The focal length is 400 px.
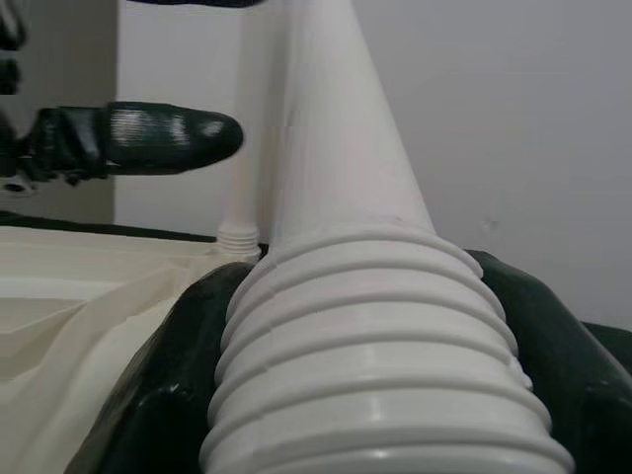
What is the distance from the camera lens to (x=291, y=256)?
6.3 cm

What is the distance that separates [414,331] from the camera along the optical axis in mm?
59

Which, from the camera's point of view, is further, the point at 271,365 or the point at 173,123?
the point at 173,123

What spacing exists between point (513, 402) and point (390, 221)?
34 mm

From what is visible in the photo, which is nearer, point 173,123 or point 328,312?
point 328,312

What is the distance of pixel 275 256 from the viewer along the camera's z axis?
64mm

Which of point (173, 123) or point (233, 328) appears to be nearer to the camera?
point (233, 328)

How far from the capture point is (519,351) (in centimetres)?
6.5

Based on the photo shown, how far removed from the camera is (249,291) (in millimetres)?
65

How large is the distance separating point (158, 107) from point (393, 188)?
3.34 inches

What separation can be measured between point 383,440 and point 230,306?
0.103ft

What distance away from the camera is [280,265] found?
0.208 feet

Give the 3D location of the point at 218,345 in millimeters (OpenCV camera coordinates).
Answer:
(-16, 19, 65)

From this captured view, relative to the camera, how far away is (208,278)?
3.05 inches

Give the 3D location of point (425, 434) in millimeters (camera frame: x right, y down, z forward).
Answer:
(15, 28, 55)

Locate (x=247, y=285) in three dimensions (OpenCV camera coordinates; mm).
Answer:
(-11, 9, 66)

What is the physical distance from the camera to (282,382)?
0.060 m

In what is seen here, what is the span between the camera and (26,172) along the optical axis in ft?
0.409

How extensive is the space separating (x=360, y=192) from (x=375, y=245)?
0.62 inches

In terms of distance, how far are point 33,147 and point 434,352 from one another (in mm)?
129
